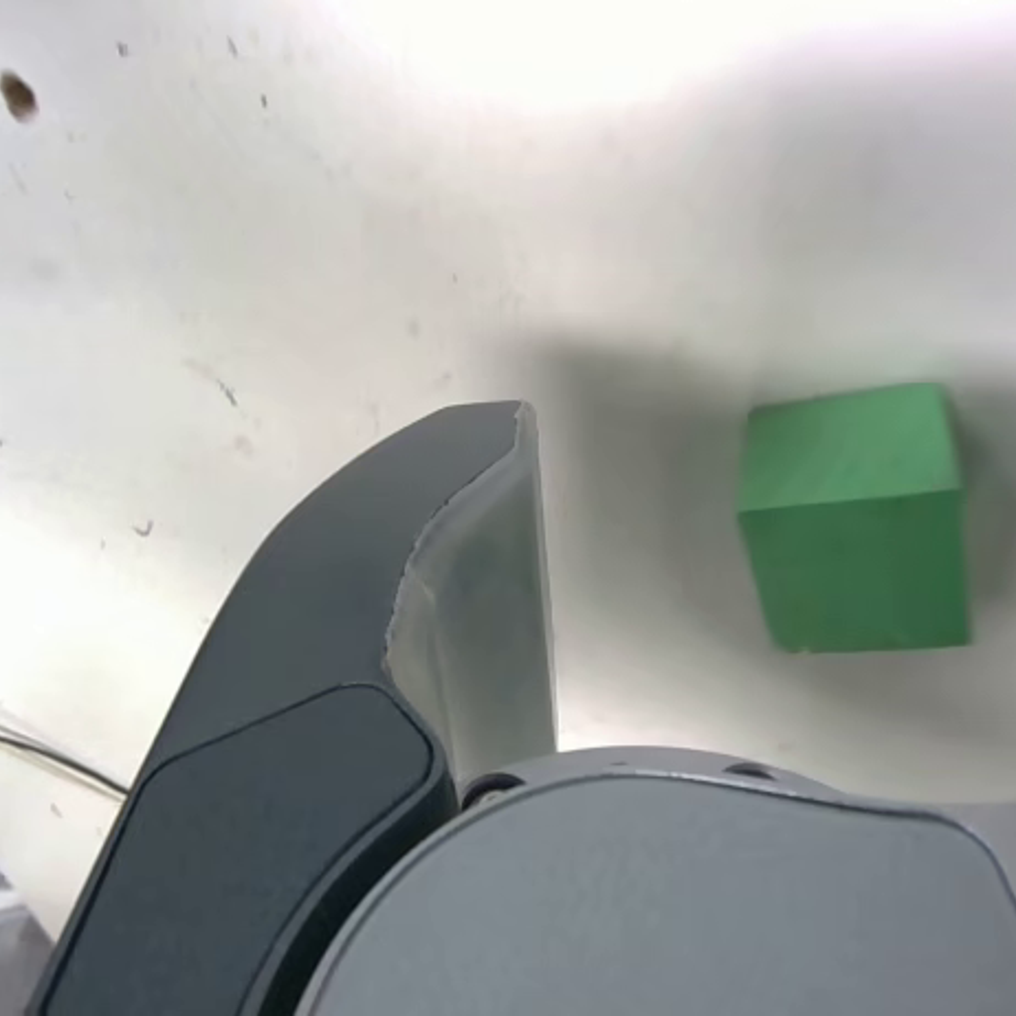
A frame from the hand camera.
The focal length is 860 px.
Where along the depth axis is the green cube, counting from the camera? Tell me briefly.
The distance from the camera to the green cube is 161 mm.

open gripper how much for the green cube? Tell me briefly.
For the green cube, the width is 40 mm.

